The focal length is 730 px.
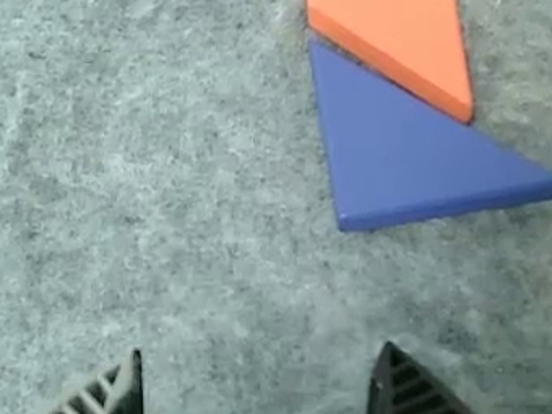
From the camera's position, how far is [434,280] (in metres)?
0.165

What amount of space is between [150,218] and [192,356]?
3.6cm

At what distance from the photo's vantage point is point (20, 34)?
0.200 m

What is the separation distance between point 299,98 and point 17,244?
7.9 centimetres

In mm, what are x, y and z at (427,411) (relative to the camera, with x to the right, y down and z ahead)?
(22, 30, 109)

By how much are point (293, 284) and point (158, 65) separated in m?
0.070

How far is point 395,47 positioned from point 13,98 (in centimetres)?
9.9

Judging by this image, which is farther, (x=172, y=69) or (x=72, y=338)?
(x=172, y=69)

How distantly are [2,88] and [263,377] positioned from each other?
0.343ft

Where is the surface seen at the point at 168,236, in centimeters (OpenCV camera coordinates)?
(-2.6, 0.7, 17.4)

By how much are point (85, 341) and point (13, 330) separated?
1.8 centimetres

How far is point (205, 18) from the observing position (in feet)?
0.647

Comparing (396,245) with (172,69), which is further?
(172,69)

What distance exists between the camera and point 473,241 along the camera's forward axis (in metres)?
0.167

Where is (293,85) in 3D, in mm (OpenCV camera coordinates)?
(4, -30, 187)

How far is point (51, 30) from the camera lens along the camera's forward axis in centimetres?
20.0

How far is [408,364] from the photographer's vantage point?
0.121 metres

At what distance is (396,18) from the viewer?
0.588 ft

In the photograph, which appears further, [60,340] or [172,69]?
[172,69]

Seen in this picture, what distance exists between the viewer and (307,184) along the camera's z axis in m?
0.176

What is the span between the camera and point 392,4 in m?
0.181
